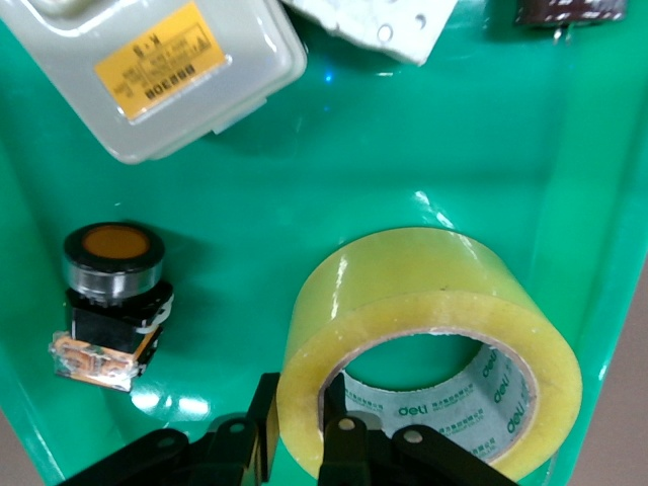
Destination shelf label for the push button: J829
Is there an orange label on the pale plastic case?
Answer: Yes, there is.
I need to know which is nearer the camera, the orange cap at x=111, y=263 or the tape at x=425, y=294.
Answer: tape
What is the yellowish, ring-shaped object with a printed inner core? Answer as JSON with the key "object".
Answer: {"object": "roll of tape"}
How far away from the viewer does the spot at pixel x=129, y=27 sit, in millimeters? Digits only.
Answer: 89
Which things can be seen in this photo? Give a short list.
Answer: Tape roll, push button, plastic case, white object with holes, dark brown object, green tray, black gripper
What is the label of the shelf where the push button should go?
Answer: J829
